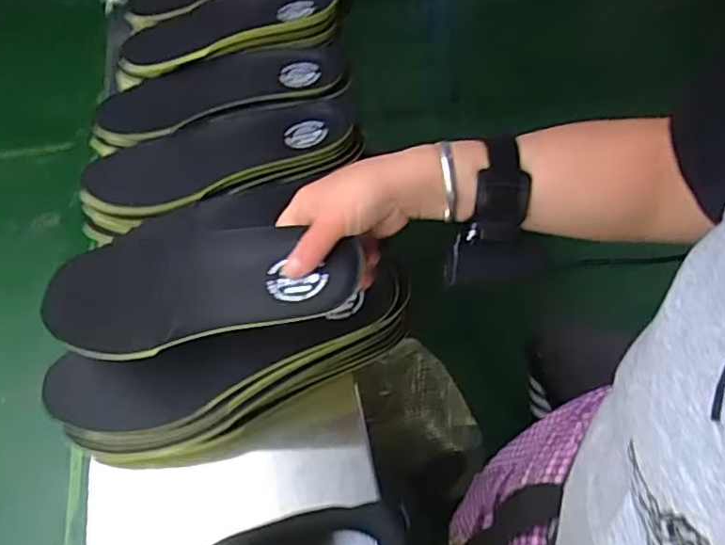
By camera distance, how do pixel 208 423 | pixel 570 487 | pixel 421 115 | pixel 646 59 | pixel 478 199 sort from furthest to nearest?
pixel 646 59 > pixel 421 115 > pixel 208 423 > pixel 478 199 > pixel 570 487

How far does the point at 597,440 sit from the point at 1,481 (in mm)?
488

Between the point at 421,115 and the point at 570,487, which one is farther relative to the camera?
the point at 421,115

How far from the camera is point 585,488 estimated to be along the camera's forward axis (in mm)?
323

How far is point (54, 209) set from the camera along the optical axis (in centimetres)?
68.8

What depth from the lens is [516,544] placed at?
0.40 metres

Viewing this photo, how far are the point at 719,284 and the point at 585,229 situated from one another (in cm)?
17.8

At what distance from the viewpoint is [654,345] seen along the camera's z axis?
25.1 cm

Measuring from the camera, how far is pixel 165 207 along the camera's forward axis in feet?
1.96

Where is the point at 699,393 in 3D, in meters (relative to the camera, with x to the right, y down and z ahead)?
(0.127, 0.046, 0.228)

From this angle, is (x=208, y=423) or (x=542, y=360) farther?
(x=542, y=360)

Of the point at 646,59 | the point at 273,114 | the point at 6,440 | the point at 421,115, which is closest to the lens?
the point at 6,440

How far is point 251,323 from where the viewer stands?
16.30 inches

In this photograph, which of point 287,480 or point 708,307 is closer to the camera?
point 708,307

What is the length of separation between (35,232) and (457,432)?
761mm

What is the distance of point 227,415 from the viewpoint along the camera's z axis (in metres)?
0.48

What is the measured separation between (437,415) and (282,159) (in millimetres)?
670

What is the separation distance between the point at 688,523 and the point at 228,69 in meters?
0.63

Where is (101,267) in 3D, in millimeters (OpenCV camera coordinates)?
(-203, -4, 467)

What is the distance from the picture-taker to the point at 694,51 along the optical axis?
1932 mm

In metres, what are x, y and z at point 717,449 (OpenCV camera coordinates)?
(0.128, 0.064, 0.217)

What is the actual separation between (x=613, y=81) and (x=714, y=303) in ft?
6.38

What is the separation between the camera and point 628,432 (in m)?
0.25
